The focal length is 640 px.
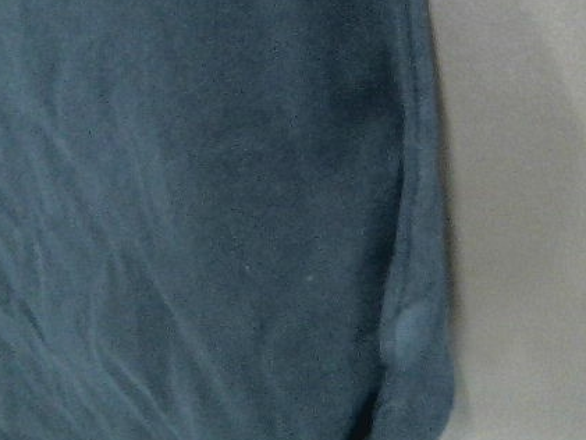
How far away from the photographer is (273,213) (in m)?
0.169

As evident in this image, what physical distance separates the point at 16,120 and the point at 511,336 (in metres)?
0.165

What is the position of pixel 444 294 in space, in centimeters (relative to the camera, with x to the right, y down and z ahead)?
(3.8, 1.9, 16.3)

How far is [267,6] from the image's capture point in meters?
0.157

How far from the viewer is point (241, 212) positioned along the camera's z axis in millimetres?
172

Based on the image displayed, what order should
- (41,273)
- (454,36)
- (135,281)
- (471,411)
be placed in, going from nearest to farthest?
(454,36), (471,411), (135,281), (41,273)

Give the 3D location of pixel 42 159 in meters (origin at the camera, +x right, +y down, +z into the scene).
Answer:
(-0.081, -0.020, 0.209)

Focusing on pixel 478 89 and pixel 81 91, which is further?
pixel 81 91

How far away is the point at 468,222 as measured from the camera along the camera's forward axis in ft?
0.525

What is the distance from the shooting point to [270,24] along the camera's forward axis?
15.8 cm

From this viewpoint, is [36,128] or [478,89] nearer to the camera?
[478,89]

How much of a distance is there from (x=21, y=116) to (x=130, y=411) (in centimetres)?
10.4

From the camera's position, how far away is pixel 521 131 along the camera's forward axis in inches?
5.87

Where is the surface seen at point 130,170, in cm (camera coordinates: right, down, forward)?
(-4.8, -1.4, 18.8)

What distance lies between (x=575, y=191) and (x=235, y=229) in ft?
0.279

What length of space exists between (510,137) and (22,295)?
0.179 m

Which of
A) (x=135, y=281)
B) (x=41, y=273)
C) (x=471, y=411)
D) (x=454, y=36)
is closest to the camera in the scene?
(x=454, y=36)

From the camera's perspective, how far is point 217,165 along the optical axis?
17.1 centimetres

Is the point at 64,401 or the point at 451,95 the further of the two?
the point at 64,401

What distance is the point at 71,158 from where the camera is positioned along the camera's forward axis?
0.661 feet

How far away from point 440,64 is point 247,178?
0.186 feet

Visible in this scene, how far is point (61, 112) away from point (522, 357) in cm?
14.9

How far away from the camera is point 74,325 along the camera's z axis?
0.223 meters
